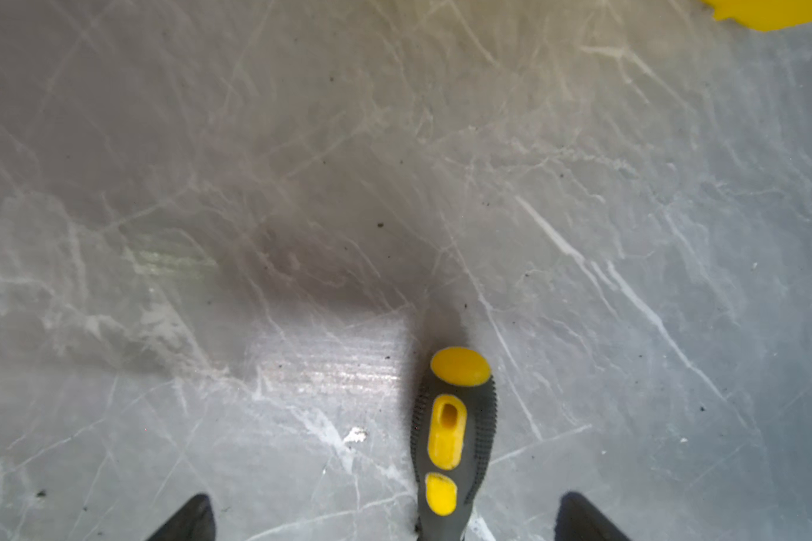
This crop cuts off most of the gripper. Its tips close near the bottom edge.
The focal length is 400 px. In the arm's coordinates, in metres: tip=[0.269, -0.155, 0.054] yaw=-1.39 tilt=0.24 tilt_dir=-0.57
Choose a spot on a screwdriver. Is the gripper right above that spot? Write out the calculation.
Screwdriver: pixel (451, 464)
Spot straight below the gripper: (366, 405)
Error right in the image ≈ 0.022 m
Error up in the image ≈ -0.005 m
Image right, in the arm's axes = (cos(yaw), sin(yaw)) = (cos(-1.39), sin(-1.39)) = (0.180, -0.984)
Image up, in the arm's axes = (-sin(yaw), cos(yaw)) = (0.984, 0.180)
Move = error right × image right + error up × image up = 0.022 × (0.180, -0.984) + (-0.005) × (0.984, 0.180) = (-0.001, -0.023) m
New position = tip + move = (0.269, -0.155) + (-0.001, -0.023) = (0.268, -0.178) m
Distance to move = √((-0.001)² + (-0.023)²) = 0.023 m
Lined up (within 0.02 m)? 0.023 ≥ 0.02, so no
